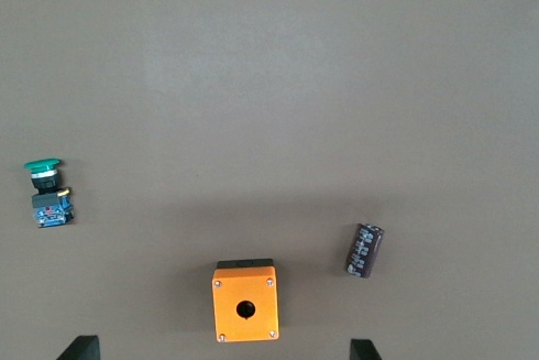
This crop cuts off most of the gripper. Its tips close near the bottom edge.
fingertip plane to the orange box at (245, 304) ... 13 inches
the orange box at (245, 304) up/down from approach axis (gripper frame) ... down 4 inches
